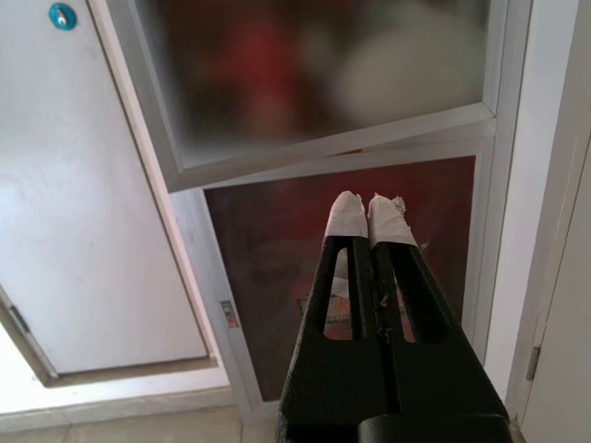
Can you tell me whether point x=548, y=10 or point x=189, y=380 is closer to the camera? That's point x=548, y=10.
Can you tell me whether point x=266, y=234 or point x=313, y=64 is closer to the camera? That's point x=313, y=64.
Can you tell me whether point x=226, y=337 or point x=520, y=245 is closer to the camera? That's point x=520, y=245.
